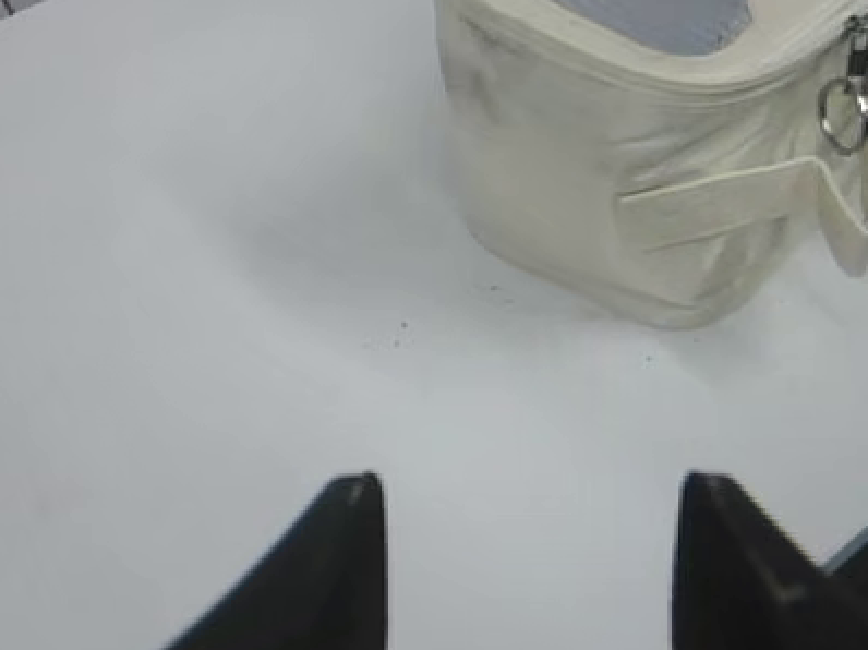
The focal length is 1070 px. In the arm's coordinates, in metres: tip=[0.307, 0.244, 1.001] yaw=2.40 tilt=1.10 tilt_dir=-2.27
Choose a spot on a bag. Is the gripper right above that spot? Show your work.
Bag: at (613, 169)
Spot straight below the gripper: below the picture
Error right in the picture ≈ 0.022 m
Error up in the picture ≈ 0.236 m
Picture right, in the arm's axes = (cos(yaw), sin(yaw)) = (cos(2.40), sin(2.40)) = (-0.737, 0.675)
Picture up, in the arm's axes = (-sin(yaw), cos(yaw)) = (-0.675, -0.737)
Move = error right · picture right + error up · picture up = 0.022 · (-0.737, 0.675) + 0.236 · (-0.675, -0.737) = (-0.176, -0.159) m
Target = tip + move = (0.307, 0.244) + (-0.176, -0.159) = (0.131, 0.085) m
Length of the move = √((-0.176)² + (-0.159)²) = 0.237 m
Lined up (within 0.02 m)? 0.237 ≥ 0.02, so no
